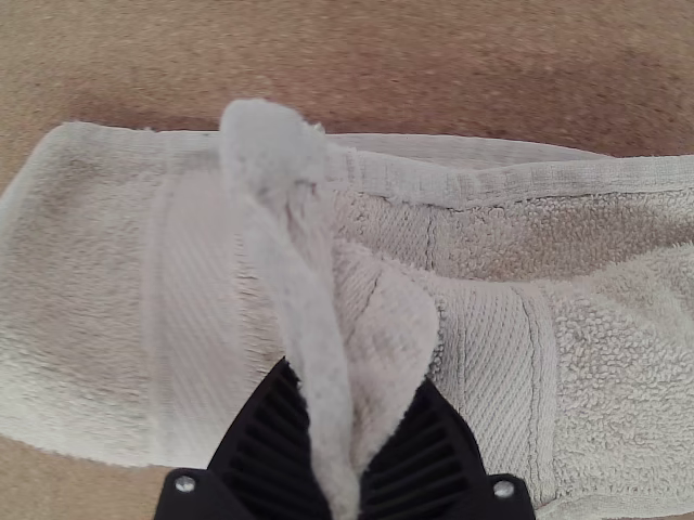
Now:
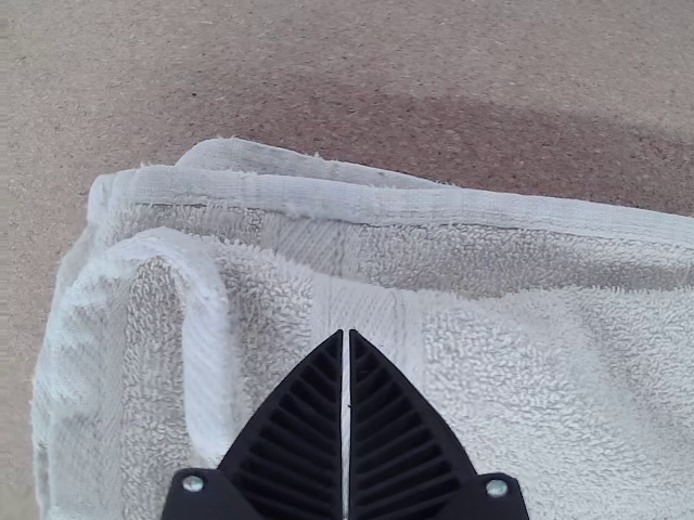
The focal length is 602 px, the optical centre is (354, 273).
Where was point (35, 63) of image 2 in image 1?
out of view
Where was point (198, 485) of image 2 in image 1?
on the gripper
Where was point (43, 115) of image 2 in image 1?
out of view
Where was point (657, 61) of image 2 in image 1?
out of view
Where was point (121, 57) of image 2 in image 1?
out of view
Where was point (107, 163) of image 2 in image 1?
out of view
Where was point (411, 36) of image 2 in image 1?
out of view
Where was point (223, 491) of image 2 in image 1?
on the gripper
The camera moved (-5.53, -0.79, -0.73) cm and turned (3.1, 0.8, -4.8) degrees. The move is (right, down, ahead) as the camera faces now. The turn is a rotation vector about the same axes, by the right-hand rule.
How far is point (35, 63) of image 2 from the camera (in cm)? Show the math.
Match in image 1: out of view, so can't triangulate
Depth ≈ 18.8 cm
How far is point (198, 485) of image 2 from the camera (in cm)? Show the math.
Match in image 1: it moves with the camera, so can't triangulate
Depth ≈ 9.3 cm
